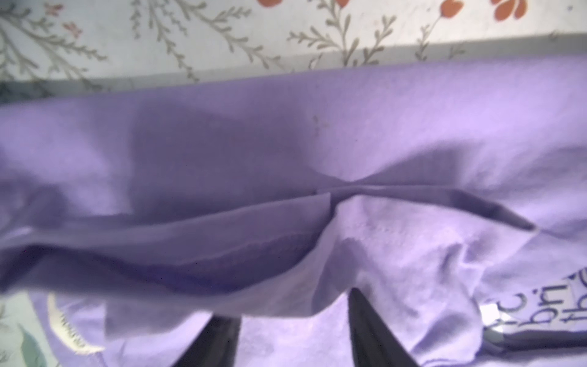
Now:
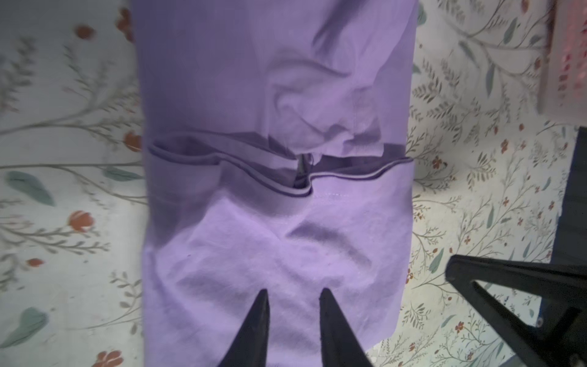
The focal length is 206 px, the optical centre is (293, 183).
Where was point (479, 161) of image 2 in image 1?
out of view
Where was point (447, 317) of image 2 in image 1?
out of view
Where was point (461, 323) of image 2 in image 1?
out of view
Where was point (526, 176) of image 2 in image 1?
out of view
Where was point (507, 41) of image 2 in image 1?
out of view
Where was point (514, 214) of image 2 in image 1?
out of view
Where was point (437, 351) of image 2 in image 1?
out of view
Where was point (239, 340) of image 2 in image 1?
on the gripper
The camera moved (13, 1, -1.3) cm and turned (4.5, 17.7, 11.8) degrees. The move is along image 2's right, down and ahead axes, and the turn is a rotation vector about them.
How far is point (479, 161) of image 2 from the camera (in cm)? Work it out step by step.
Match in image 1: out of view, so can't triangulate
Depth ~ 25.5 cm
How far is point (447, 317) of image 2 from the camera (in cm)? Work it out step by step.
Match in image 1: out of view, so can't triangulate
Depth ~ 28.9 cm
